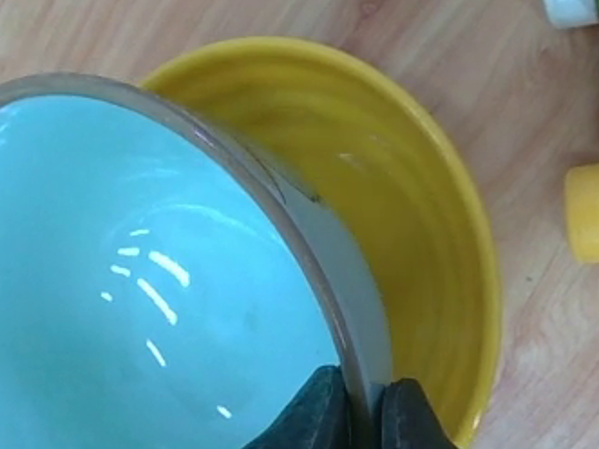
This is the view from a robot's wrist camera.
Seen from the camera, the point at (371, 154) lies at a depth of 19.4 centimeters.
From the viewpoint of this photo, the point at (261, 78) is 19.8 centimeters away.
The point at (366, 95) lies at roughly 18.5 centimeters from the camera.
In this image, the depth of the point at (160, 44) is roughly 27.7 centimeters.
